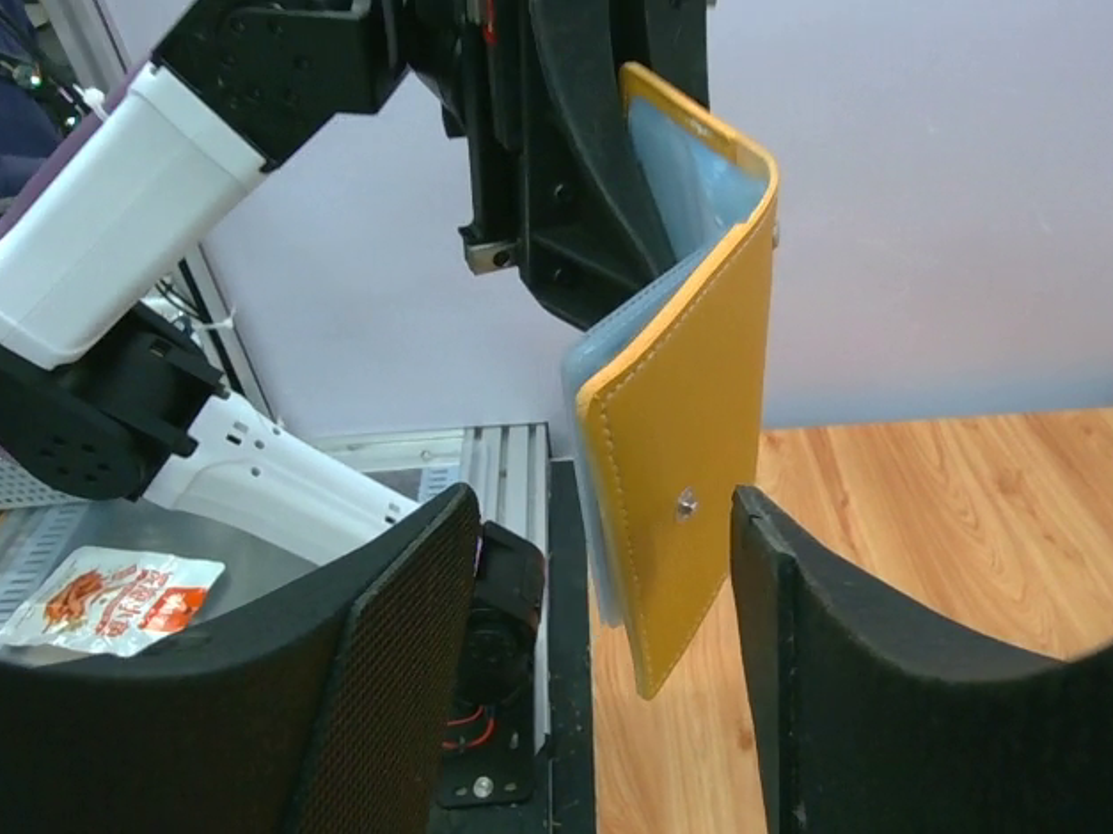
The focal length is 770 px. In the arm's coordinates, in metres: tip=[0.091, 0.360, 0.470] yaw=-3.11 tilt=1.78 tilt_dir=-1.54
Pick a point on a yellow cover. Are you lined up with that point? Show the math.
Yellow cover: at (671, 403)
Going straight down, the gripper lands at: (605, 504)
Offset right in the image: about 0.012 m
Offset up in the image: about 0.005 m
Image right, in the arm's axes = (cos(yaw), sin(yaw)) = (cos(-3.11), sin(-3.11)) = (-1.000, -0.032)
Image up, in the arm's axes = (-sin(yaw), cos(yaw)) = (0.032, -1.000)
Move = offset right * image right + offset up * image up = 0.012 * (-1.000, -0.032) + 0.005 * (0.032, -1.000) = (-0.012, -0.005) m
Goal = tip + move = (0.091, 0.360) + (-0.012, -0.005) = (0.079, 0.355) m
Length of the move = sqrt((-0.012)^2 + (-0.005)^2) = 0.013 m
Lined up (within 0.02 m)? 0.013 < 0.02, so yes
